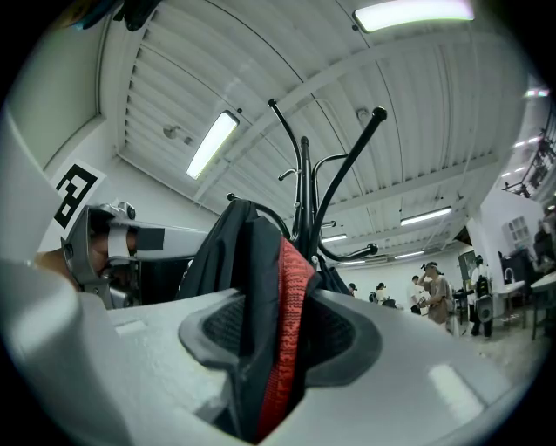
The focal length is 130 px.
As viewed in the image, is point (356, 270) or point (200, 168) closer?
point (200, 168)

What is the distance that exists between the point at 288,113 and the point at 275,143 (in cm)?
42.1

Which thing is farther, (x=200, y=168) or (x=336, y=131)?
(x=200, y=168)

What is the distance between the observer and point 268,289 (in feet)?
0.300

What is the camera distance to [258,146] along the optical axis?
5.284 ft

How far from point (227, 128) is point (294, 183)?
1369 millimetres

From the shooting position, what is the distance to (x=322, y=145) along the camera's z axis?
4.879 ft

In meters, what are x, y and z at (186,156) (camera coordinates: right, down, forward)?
(-1.528, -1.101, 1.798)

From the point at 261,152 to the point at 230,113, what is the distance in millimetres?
763

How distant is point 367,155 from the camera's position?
57.78 inches

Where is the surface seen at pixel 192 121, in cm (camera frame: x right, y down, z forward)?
(-112.8, -132.8, 129.7)

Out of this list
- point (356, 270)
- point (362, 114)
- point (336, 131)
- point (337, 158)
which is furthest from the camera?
point (356, 270)

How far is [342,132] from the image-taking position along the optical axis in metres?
1.277

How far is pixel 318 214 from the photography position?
0.654ft

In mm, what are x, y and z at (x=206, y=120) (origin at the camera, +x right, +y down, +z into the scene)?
(-909, -1300, 1294)

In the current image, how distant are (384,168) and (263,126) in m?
1.793

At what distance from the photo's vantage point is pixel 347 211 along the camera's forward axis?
2391 mm

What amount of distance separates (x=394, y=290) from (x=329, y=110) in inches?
194.83

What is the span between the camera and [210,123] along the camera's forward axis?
4.398 feet

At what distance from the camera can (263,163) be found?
186.5 cm

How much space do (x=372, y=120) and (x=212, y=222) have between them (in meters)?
3.286

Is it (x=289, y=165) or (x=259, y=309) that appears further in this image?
(x=289, y=165)

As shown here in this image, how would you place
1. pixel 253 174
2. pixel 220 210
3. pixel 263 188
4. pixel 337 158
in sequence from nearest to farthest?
pixel 337 158 → pixel 253 174 → pixel 263 188 → pixel 220 210
